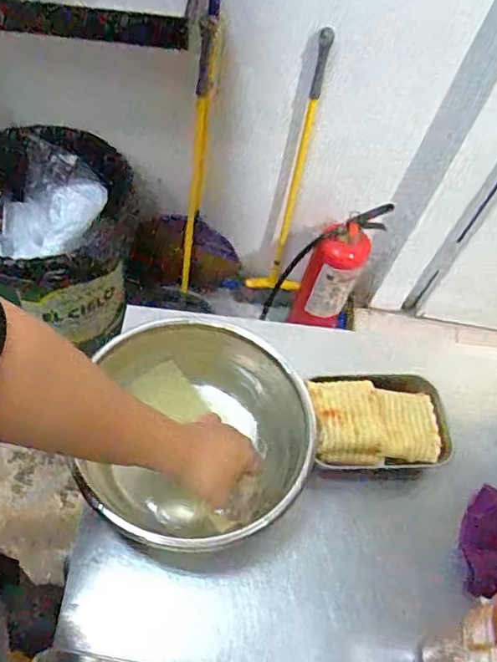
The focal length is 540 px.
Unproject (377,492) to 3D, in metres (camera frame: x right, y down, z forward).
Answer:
(0.157, 0.205, 0.691)

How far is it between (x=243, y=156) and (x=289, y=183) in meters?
0.134

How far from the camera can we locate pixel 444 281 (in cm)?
156.9

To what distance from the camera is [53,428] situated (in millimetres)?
441

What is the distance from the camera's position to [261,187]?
149.4cm

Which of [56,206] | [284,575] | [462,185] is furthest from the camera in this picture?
[462,185]

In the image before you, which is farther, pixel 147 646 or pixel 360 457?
pixel 360 457

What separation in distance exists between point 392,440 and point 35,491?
1007mm

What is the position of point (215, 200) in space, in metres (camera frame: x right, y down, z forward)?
(-0.105, -0.364, 1.579)

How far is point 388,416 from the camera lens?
672 mm

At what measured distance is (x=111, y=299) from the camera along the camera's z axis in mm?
1372

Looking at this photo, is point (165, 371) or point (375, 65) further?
point (375, 65)

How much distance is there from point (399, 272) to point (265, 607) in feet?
3.866

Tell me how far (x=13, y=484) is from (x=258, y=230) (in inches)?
37.83

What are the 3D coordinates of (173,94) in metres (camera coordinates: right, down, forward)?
(-0.185, -0.548, 1.319)

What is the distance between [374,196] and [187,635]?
3.657ft

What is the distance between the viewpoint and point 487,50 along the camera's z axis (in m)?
1.185

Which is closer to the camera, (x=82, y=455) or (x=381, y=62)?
(x=82, y=455)

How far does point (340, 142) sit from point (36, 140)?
27.87 inches

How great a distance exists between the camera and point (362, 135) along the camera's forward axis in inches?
50.36

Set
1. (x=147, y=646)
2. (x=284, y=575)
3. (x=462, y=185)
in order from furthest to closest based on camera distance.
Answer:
(x=462, y=185)
(x=284, y=575)
(x=147, y=646)

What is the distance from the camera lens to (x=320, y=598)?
607 millimetres

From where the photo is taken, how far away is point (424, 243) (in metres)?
1.538
